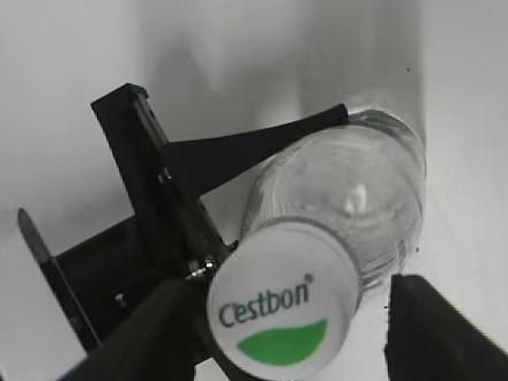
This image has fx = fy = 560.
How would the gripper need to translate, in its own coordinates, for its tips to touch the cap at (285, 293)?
Left 0.1cm, up 0.2cm, forward 0.7cm.

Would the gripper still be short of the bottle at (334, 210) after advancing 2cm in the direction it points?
Yes.

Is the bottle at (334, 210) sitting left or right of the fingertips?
Right.

